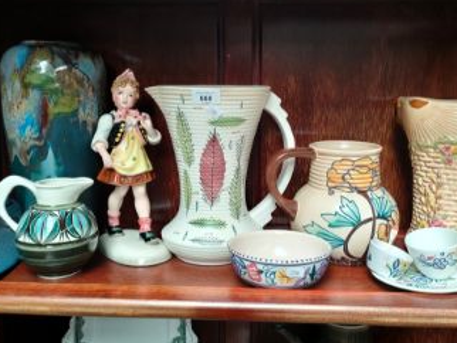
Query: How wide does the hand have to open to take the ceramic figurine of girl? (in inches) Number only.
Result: 3.4
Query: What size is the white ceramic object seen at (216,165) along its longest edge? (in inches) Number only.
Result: 8.9
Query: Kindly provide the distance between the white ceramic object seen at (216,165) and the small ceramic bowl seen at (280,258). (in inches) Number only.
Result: 5.7
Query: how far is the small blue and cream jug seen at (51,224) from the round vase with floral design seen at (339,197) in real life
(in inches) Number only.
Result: 13.9
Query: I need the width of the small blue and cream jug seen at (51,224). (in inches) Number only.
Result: 4.8
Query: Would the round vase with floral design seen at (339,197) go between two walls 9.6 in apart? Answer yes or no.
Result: Yes
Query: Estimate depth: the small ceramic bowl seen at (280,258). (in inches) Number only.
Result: 34.8
